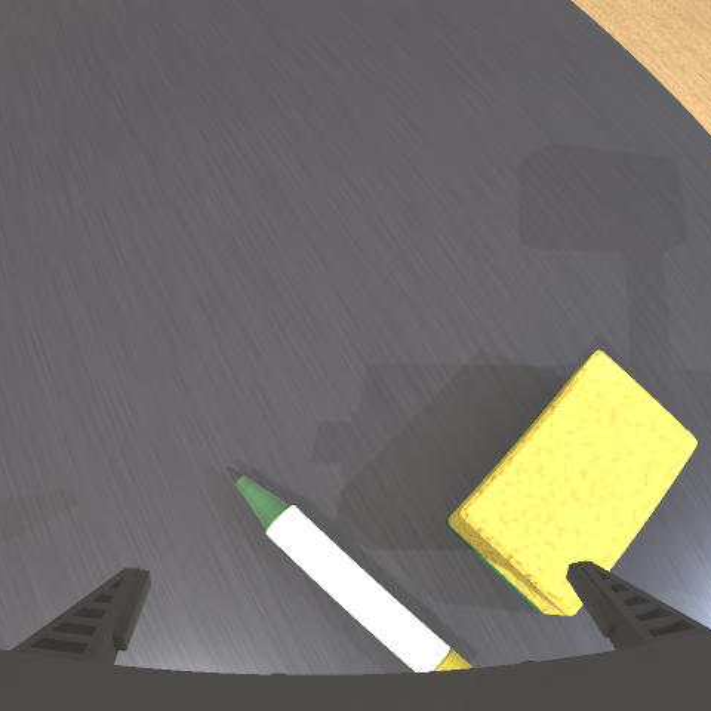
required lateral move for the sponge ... Right.
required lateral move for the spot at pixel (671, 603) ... Right.
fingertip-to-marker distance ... 10.0 centimeters.
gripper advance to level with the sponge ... 8.0 centimeters.
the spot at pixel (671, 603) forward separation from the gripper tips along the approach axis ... 7.6 centimeters.
